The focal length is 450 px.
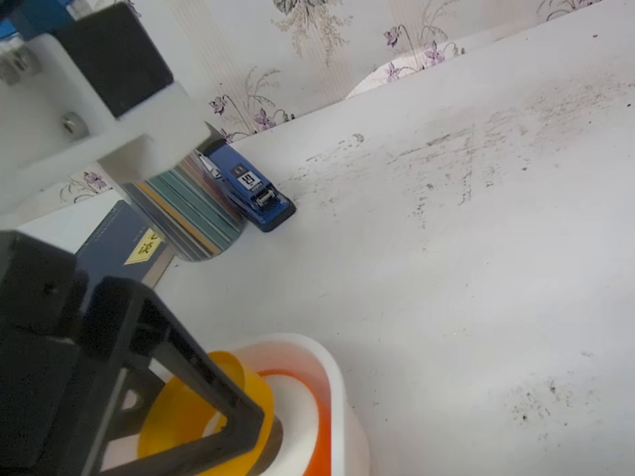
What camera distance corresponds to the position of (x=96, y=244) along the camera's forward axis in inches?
21.36

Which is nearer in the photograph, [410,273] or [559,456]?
[559,456]

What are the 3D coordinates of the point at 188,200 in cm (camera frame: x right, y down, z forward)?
(-9.9, -2.6, 42.2)

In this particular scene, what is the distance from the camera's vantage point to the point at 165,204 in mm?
417

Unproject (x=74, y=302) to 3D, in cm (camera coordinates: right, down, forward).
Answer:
(-5.9, 1.7, 13.5)

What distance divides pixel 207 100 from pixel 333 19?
182mm

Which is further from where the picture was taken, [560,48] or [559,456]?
[560,48]

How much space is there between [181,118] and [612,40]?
44.0 cm

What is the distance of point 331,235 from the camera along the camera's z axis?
395mm

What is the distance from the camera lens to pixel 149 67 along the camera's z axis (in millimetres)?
174

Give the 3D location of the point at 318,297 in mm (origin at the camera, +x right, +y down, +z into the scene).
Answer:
(4, 43, 349)

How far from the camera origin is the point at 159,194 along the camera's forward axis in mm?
413

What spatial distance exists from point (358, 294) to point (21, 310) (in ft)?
0.76

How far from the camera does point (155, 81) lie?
0.574 ft

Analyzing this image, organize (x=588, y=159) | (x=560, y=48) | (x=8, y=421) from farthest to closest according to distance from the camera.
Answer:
(x=560, y=48) > (x=588, y=159) > (x=8, y=421)

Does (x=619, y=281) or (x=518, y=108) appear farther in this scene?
(x=518, y=108)

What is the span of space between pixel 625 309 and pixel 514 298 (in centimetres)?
6.6

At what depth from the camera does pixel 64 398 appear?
130 mm

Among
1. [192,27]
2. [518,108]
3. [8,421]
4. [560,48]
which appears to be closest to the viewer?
[8,421]

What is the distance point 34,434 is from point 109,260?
402mm

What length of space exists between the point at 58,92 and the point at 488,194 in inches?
10.82

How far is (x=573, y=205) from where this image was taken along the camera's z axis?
29.6 centimetres

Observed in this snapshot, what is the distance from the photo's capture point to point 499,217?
0.32 m
